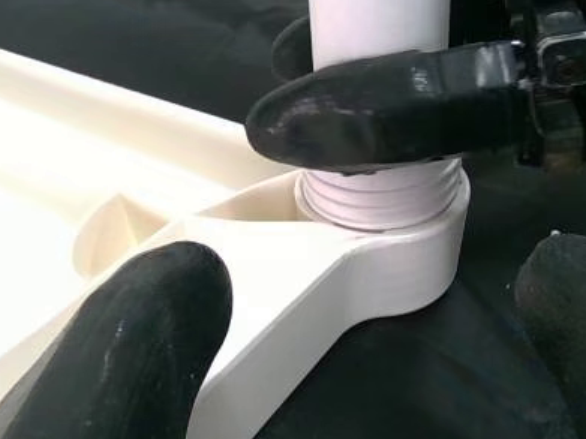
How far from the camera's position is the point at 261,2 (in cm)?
37.7

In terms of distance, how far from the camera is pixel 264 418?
0.15 metres

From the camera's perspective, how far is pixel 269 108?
0.474ft

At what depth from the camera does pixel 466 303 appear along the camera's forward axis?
0.597 ft

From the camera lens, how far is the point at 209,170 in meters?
0.22

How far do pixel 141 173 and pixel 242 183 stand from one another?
0.142 feet

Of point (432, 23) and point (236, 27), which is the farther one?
point (236, 27)

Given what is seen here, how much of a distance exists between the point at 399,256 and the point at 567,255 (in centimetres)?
7.9

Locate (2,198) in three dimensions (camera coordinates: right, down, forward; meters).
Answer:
(-0.111, -0.008, 0.239)

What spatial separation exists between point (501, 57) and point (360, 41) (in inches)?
1.30

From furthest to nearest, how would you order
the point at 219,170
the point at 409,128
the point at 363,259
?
the point at 219,170 → the point at 363,259 → the point at 409,128

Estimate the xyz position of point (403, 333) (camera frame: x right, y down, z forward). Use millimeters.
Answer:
(32, 33, 175)

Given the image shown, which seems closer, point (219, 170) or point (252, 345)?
point (252, 345)

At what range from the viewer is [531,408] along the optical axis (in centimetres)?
15.3

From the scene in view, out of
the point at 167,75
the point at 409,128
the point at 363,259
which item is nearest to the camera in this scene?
the point at 409,128

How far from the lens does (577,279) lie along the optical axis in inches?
3.16

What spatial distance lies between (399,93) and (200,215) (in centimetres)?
7.3

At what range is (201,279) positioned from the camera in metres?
0.09

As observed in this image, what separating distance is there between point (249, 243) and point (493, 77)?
0.07m

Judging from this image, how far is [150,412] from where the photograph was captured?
0.222 feet

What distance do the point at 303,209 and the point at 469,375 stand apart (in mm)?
65

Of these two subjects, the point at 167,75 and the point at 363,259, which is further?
the point at 167,75

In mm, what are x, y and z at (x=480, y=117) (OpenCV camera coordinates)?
(39, -21, 125)
